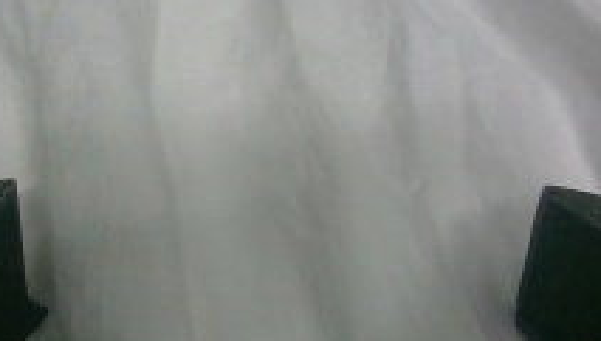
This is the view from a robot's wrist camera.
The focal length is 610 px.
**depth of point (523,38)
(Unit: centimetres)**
~16.1cm

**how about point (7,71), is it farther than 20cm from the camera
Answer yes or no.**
no

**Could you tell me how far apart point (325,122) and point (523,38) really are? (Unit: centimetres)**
~5.7cm

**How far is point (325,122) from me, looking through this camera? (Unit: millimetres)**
~141mm

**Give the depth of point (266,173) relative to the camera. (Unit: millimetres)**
~136mm

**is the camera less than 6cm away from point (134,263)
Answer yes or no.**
no

